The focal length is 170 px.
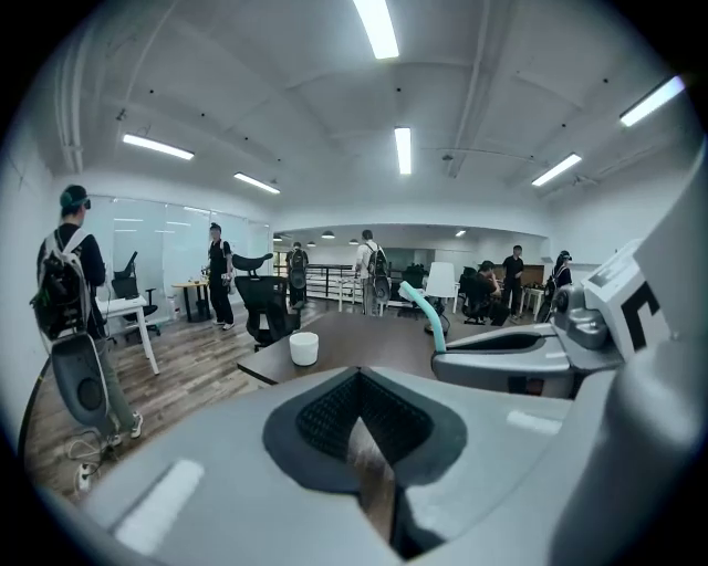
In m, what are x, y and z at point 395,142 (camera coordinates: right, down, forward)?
(0.735, -2.647, 2.495)

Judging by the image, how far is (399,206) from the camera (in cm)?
347.4

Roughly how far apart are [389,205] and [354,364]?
3.735 metres

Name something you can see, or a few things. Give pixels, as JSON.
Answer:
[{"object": "straw", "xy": [433, 315]}]

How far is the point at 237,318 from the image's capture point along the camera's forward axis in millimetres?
2712

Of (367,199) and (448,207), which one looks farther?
(367,199)

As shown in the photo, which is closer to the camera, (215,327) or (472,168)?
(215,327)

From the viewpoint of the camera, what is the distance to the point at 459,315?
322.5 centimetres

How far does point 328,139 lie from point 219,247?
280.7cm

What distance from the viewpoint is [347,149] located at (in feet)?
9.511

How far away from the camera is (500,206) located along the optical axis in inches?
107.10

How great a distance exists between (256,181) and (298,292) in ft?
8.229

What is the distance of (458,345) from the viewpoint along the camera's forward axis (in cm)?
13.3

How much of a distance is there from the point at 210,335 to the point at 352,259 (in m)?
4.352

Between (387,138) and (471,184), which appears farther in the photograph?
(471,184)

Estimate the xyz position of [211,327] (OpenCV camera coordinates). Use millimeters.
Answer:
(-2362, 710, 2203)

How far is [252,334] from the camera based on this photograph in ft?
4.638

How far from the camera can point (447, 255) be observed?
444.8 cm
